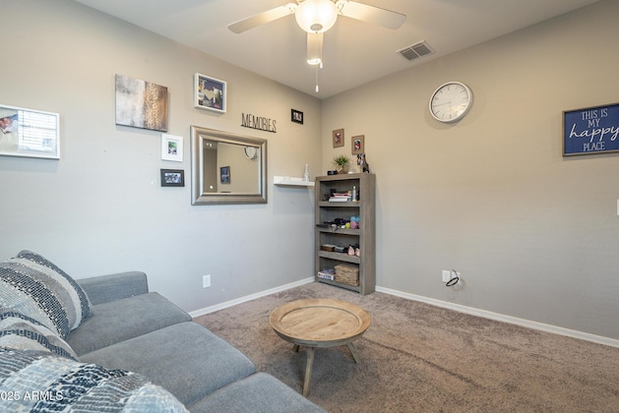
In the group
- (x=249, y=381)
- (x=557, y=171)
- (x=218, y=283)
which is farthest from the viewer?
(x=218, y=283)

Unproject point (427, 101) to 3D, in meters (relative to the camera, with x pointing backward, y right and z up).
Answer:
(-2.99, 1.26, 1.12)

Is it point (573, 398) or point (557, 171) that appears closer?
point (573, 398)

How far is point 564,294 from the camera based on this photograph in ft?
7.47

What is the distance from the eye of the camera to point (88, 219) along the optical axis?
82.4 inches

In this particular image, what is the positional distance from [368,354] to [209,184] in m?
2.04

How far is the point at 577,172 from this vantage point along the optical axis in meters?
2.22

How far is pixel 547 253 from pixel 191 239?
314cm

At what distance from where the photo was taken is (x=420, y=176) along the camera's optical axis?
10.1ft

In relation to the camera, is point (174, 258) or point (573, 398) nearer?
point (573, 398)

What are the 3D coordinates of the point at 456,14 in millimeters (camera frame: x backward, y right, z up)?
(-2198, 1154, 1516)

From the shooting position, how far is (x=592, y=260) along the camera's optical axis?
2.17m

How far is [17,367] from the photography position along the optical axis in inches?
18.9

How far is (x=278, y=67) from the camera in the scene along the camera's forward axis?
3022mm

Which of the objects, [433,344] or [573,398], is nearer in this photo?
[573,398]

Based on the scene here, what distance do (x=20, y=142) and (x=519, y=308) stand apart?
4.05 m

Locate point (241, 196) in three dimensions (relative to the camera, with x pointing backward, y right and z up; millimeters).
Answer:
(-3014, -738, 112)

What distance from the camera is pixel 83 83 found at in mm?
2055

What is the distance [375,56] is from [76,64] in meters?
2.56

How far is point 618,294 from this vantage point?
2084 mm

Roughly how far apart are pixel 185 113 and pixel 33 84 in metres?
1.02

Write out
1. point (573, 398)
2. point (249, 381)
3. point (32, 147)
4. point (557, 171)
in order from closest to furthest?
point (249, 381) → point (573, 398) → point (32, 147) → point (557, 171)

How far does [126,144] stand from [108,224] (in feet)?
2.18
